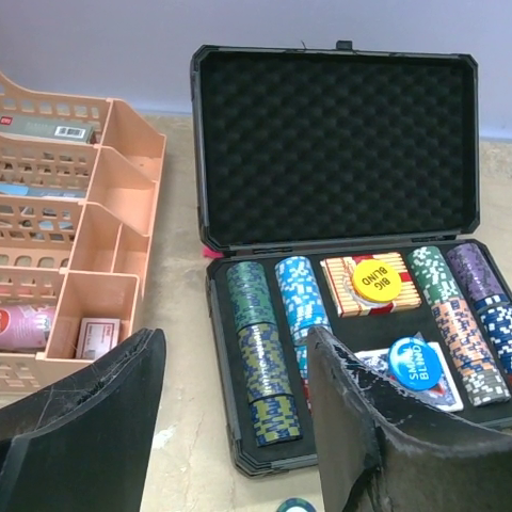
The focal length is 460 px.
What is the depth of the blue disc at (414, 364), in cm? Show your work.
Actual size ≈ 4.9 cm
Edge pixels: (394, 344), (434, 384)
Size in the image = √((434 - 394)² + (384 - 344)²) = 57 px
Depth = focal length · actual size / size in the image = 460 · 4.9 / 57 = 39.5 cm
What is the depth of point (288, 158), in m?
0.504
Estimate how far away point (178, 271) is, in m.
0.518
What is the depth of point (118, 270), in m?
0.456
